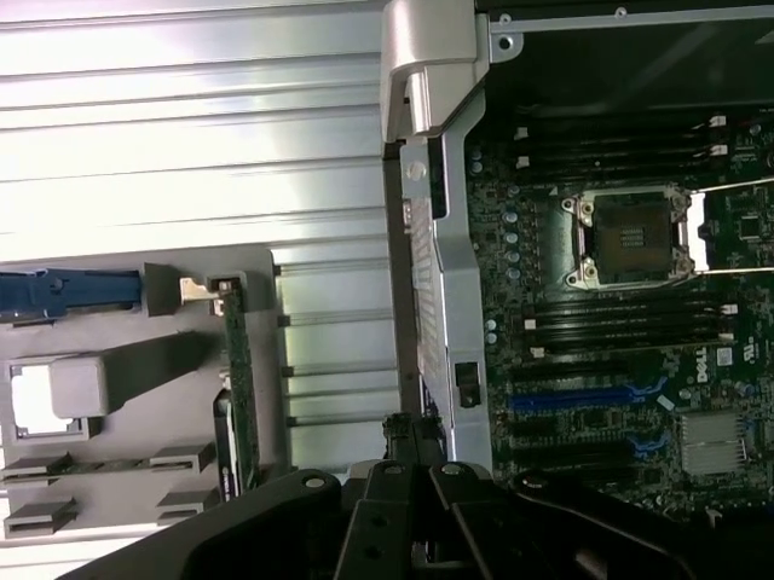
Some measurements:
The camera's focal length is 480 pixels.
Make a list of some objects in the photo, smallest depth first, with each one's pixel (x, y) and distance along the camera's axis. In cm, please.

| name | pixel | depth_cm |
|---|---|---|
| green circuit board card | [241, 377] | 30.7 |
| open computer chassis | [588, 191] | 35.1 |
| metal CPU socket | [629, 237] | 35.2 |
| green computer motherboard | [627, 286] | 35.3 |

